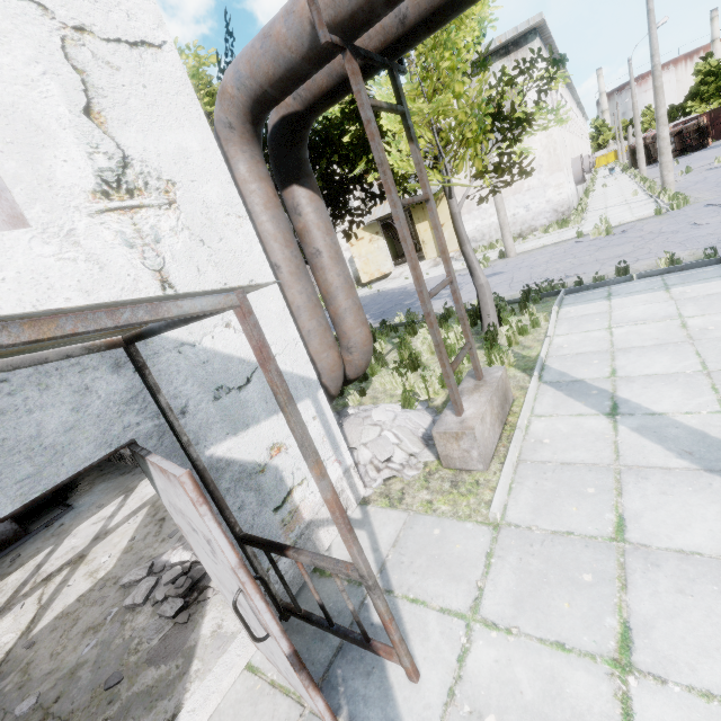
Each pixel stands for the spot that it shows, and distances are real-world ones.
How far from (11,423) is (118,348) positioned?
0.77 metres

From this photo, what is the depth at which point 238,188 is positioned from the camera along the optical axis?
4578mm

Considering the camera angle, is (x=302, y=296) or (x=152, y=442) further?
(x=302, y=296)

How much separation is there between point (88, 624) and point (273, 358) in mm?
4805

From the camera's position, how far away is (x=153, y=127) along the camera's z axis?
3.14 metres

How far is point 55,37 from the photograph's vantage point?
8.65ft

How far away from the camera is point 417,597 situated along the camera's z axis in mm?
3250

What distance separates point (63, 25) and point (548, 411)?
20.7 feet

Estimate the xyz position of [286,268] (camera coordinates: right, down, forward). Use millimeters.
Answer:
(-996, -1240, 4867)

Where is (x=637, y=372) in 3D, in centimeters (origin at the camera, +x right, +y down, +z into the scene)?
(400, 17, 522)

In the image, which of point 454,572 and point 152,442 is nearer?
point 152,442

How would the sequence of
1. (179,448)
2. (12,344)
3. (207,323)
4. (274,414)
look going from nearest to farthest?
(12,344) < (179,448) < (207,323) < (274,414)

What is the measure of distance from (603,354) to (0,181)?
7.45 metres

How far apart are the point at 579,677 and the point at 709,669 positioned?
2.38 feet

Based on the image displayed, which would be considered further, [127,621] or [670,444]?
[127,621]

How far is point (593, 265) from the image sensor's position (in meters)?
11.2

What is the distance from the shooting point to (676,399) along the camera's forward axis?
4.41 meters

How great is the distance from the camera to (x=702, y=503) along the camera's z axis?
3.12 m

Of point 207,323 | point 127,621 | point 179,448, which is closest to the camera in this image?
point 179,448

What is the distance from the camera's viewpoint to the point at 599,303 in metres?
8.12

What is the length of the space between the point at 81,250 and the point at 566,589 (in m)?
4.51

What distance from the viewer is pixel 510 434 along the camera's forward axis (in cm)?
493

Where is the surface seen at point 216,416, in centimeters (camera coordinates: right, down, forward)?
(-131, 51, 329)
